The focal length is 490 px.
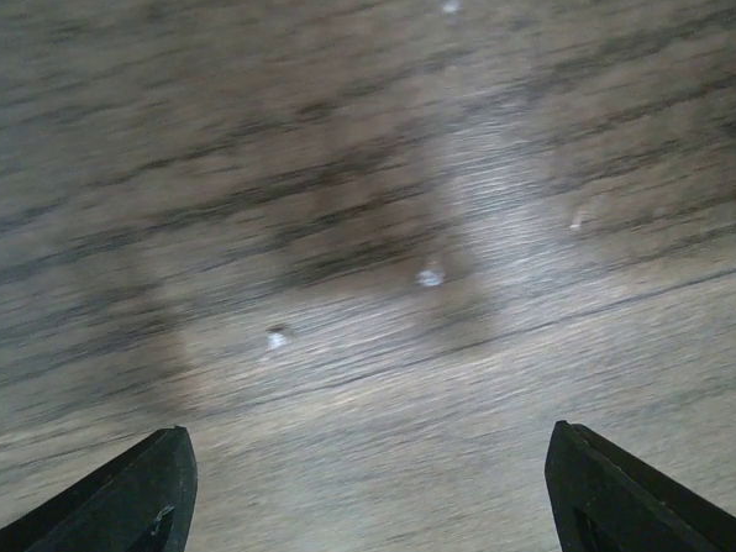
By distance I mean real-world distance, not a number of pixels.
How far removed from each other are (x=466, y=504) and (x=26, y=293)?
0.399 ft

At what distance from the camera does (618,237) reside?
101mm

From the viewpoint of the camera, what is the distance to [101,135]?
7.5 cm

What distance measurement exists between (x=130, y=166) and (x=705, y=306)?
0.421 ft

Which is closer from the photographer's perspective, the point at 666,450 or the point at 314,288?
the point at 314,288

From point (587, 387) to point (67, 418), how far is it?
4.75 inches

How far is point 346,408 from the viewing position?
112 millimetres

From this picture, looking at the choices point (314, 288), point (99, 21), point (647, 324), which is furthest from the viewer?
point (647, 324)

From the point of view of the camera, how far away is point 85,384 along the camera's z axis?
0.317 ft

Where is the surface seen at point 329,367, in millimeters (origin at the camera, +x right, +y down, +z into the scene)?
(-8, 20, 105)

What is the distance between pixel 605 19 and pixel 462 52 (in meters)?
0.025

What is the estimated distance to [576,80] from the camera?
3.27 inches

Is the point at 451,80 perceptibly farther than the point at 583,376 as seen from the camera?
No

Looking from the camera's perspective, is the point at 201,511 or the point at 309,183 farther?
the point at 201,511

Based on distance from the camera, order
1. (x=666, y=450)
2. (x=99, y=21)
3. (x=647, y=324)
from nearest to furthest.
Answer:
(x=99, y=21), (x=647, y=324), (x=666, y=450)

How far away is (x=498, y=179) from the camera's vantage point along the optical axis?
9.0 centimetres

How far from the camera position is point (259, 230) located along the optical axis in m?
0.087

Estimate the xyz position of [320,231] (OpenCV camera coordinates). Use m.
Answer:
(-0.009, -0.008, 0.089)

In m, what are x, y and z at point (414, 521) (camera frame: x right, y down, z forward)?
(0.013, 0.071, 0.138)

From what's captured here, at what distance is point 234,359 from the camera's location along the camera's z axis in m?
0.100

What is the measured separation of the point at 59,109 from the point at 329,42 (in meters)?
0.042

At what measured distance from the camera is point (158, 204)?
8.1 centimetres
